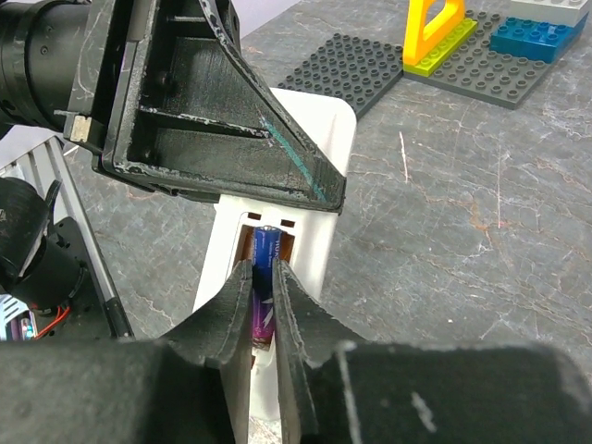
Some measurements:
The spot at (382, 238) — depth?
It's 357 millimeters away.
If you measured from the camera, would the spot at (233, 294) or the spot at (203, 72) be closer?
It's the spot at (233, 294).
Judging from the image, how far is the spot at (203, 72) from the spot at (382, 238)?
approx 242 millimeters
The spot at (90, 263) is how far from the camera?
Depth: 421 millimeters.
I'd like the distance from the camera to the spot at (140, 240).
Maybe 428 millimeters.
